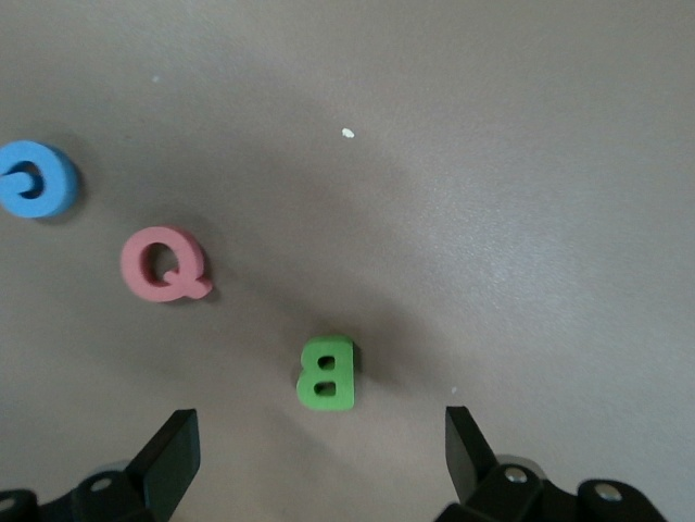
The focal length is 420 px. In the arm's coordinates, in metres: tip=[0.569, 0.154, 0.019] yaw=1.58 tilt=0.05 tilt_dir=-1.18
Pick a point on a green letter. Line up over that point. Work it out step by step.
Green letter: at (327, 380)
Going straight down, the gripper lands at: (326, 397)
Gap right in the picture ≈ 0.001 m
Gap up in the picture ≈ 0.008 m
Picture right, in the arm's axes = (cos(yaw), sin(yaw)) = (cos(1.58), sin(1.58)) = (-0.009, 1.000)
Picture up, in the arm's axes = (-sin(yaw), cos(yaw)) = (-1.000, -0.009)
Move = gap right * picture right + gap up * picture up = 0.001 * (-0.009, 1.000) + 0.008 * (-1.000, -0.009) = (-0.008, 0.001) m
Goal = tip + move = (0.569, 0.154) + (-0.008, 0.001) = (0.561, 0.155) m
Distance to move = sqrt((-0.008)^2 + 0.001^2) = 0.008 m
Already lined up (within 0.02 m)? 0.008 < 0.02, so yes
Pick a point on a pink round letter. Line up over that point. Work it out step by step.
Pink round letter: at (185, 282)
Going straight down, the gripper lands at: (326, 397)
Gap right in the picture ≈ -0.059 m
Gap up in the picture ≈ 0.051 m
Picture right, in the arm's axes = (cos(yaw), sin(yaw)) = (cos(1.58), sin(1.58)) = (-0.009, 1.000)
Picture up, in the arm's axes = (-sin(yaw), cos(yaw)) = (-1.000, -0.009)
Move = gap right * picture right + gap up * picture up = -0.059 * (-0.009, 1.000) + 0.051 * (-1.000, -0.009) = (-0.050, -0.059) m
Goal = tip + move = (0.569, 0.154) + (-0.050, -0.059) = (0.519, 0.095) m
Distance to move = sqrt((-0.050)^2 + (-0.059)^2) = 0.077 m
Already lined up (within 0.02 m)? 0.077 >= 0.02, so no
